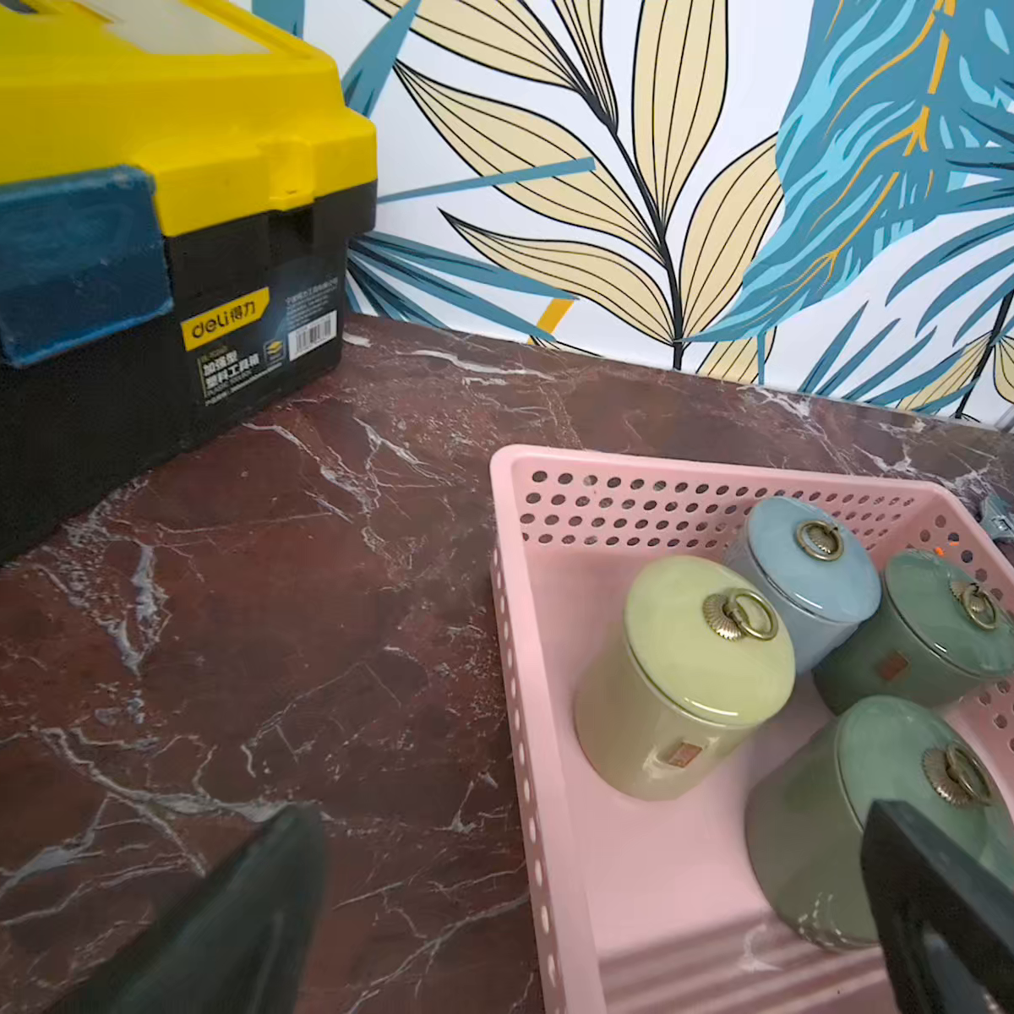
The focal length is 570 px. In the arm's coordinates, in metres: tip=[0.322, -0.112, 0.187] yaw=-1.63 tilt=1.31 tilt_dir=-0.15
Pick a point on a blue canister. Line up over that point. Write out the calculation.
Blue canister: pixel (805, 561)
Spot straight below the gripper: (431, 1009)
Error right in the picture ≈ 0.142 m
Error up in the picture ≈ 0.162 m
Picture right, in the arm's axes = (cos(yaw), sin(yaw)) = (cos(-1.63), sin(-1.63)) = (-0.059, -0.998)
Picture up, in the arm's axes = (-sin(yaw), cos(yaw)) = (0.998, -0.059)
Move = error right · picture right + error up · picture up = 0.142 · (-0.059, -0.998) + 0.162 · (0.998, -0.059) = (0.153, -0.151) m
New position = tip + move = (0.322, -0.112) + (0.153, -0.151) = (0.475, -0.263) m
Distance to move = √(0.153² + (-0.151)²) = 0.215 m
Lined up already (within 0.02 m)? 0.215 ≥ 0.02, so no
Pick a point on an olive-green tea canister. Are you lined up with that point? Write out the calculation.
Olive-green tea canister: pixel (692, 673)
Spot straight below the gripper: (431, 1009)
Error right in the picture ≈ 0.071 m
Error up in the picture ≈ 0.090 m
Picture right, in the arm's axes = (cos(yaw), sin(yaw)) = (cos(-1.63), sin(-1.63)) = (-0.059, -0.998)
Picture up, in the arm's axes = (-sin(yaw), cos(yaw)) = (0.998, -0.059)
Move = error right · picture right + error up · picture up = 0.071 · (-0.059, -0.998) + 0.090 · (0.998, -0.059) = (0.086, -0.076) m
New position = tip + move = (0.322, -0.112) + (0.086, -0.076) = (0.408, -0.188) m
Distance to move = √(0.086² + (-0.076)²) = 0.115 m
Lined up (within 0.02 m)? 0.115 ≥ 0.02, so no
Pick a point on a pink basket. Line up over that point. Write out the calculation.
Pink basket: pixel (653, 917)
Spot straight below the gripper: (431, 1009)
Error right in the picture ≈ 0.089 m
Error up in the picture ≈ 0.033 m
Picture right, in the arm's axes = (cos(yaw), sin(yaw)) = (cos(-1.63), sin(-1.63)) = (-0.059, -0.998)
Picture up, in the arm's axes = (-sin(yaw), cos(yaw)) = (0.998, -0.059)
Move = error right · picture right + error up · picture up = 0.089 · (-0.059, -0.998) + 0.033 · (0.998, -0.059) = (0.028, -0.091) m
New position = tip + move = (0.322, -0.112) + (0.028, -0.091) = (0.350, -0.203) m
Distance to move = √(0.028² + (-0.091)²) = 0.095 m
Lined up already (within 0.02 m)? 0.095 ≥ 0.02, so no
